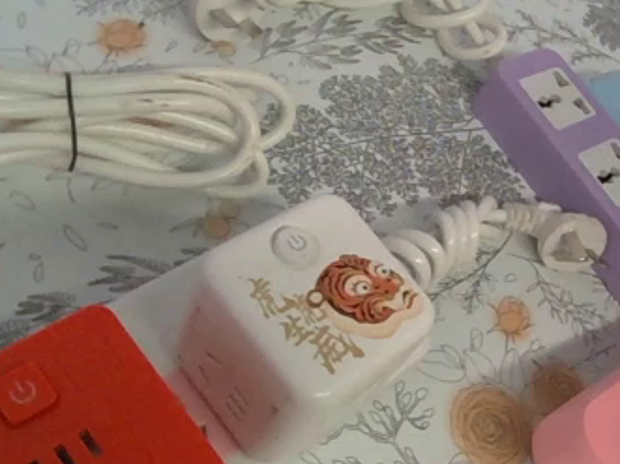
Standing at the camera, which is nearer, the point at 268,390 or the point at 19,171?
the point at 268,390

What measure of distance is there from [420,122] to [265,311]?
210 millimetres

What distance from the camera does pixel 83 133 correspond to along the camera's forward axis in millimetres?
321

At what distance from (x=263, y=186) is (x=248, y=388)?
0.13m

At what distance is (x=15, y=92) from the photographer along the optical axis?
31.0 cm

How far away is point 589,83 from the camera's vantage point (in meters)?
0.43

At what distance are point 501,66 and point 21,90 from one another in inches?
8.92

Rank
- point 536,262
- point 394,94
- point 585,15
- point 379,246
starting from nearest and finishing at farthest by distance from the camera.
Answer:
point 379,246, point 536,262, point 394,94, point 585,15

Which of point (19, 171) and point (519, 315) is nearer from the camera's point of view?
point (19, 171)

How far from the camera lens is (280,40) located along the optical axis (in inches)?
16.25

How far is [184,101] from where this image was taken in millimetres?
323

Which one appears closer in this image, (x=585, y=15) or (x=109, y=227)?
(x=109, y=227)

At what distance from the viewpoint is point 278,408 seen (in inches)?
9.10

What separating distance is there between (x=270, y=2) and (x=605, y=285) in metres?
0.22

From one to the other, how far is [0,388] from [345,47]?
0.907 ft

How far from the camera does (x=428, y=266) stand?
33.0 centimetres

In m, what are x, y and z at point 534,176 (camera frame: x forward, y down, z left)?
(0.406, -0.028, -0.116)

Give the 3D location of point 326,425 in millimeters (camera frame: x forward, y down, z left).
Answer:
(253, 60, -6)

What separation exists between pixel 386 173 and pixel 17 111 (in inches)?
6.46

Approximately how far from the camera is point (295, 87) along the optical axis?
400 millimetres

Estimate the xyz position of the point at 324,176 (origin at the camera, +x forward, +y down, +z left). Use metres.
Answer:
(0.377, -0.025, -0.008)

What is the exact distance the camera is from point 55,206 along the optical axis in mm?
330

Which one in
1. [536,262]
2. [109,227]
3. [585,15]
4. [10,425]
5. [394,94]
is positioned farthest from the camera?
[585,15]
